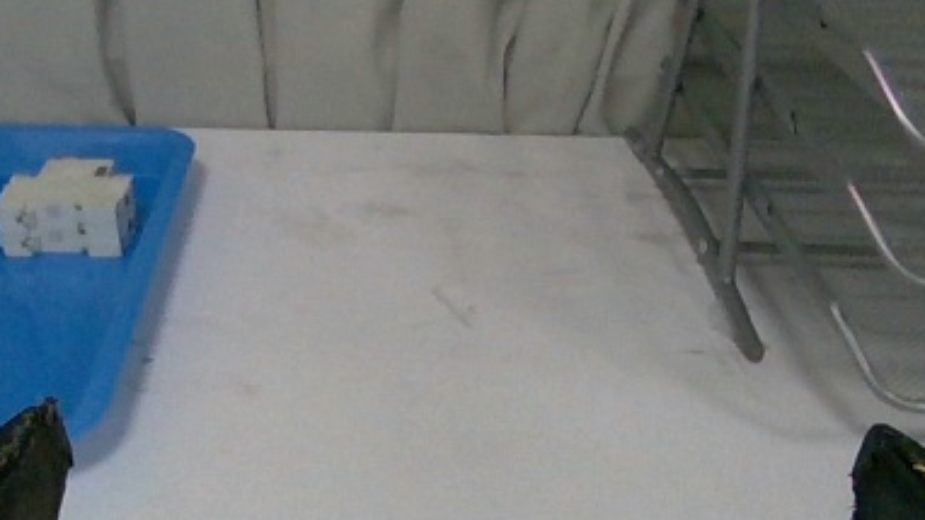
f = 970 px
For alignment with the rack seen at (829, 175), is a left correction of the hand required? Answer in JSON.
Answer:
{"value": false}
